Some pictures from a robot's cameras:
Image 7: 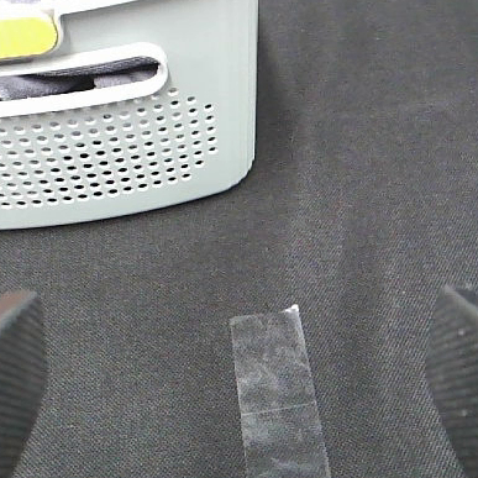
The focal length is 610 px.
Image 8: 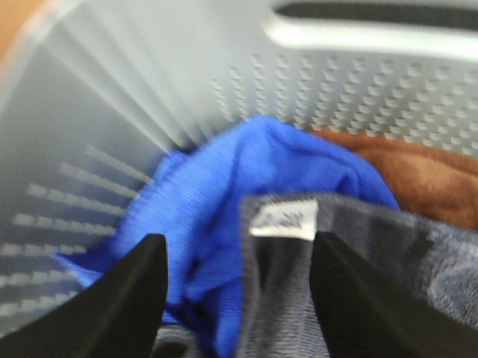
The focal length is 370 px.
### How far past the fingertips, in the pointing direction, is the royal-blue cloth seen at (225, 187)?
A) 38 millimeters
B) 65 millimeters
B) 65 millimeters

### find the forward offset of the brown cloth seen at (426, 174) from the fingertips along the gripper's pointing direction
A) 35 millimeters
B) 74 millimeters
B) 74 millimeters

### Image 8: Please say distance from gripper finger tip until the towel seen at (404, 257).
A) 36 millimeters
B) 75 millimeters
B) 75 millimeters

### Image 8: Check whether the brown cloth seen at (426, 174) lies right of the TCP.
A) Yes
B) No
A) Yes

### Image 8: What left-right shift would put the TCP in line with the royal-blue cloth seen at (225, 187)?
Left by 5 millimeters.

